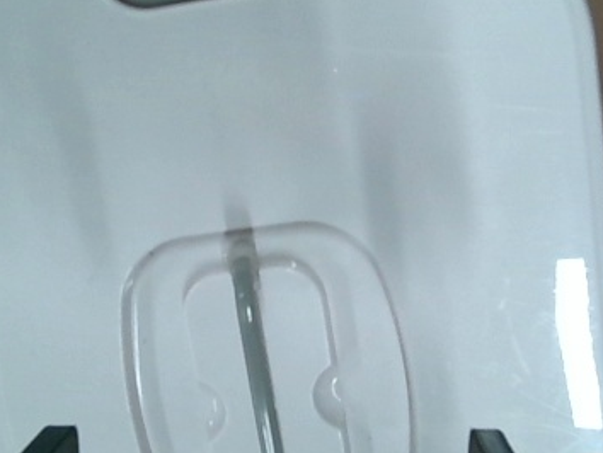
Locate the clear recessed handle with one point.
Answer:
[264, 412]

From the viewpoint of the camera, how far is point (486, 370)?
211mm

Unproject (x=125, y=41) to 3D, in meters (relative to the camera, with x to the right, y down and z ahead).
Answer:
(-0.054, -0.057, 0.204)

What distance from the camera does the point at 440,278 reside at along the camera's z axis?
207 mm

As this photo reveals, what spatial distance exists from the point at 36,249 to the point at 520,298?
159 millimetres

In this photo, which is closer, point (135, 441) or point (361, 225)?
point (361, 225)

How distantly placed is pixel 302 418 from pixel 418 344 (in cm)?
4.7

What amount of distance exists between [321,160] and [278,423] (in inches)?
3.54

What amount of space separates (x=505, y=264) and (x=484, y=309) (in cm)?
1.6

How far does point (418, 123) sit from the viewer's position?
0.652 ft

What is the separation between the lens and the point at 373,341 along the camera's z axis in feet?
0.704

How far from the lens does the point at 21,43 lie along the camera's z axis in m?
0.207

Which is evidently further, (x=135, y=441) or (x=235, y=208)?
(x=135, y=441)

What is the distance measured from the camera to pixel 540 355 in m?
0.207

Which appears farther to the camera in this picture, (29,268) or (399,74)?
(29,268)

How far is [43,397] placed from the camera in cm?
23.3

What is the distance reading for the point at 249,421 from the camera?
8.87 inches

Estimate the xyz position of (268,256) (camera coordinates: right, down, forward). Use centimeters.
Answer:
(-1.1, 0.9, 21.2)
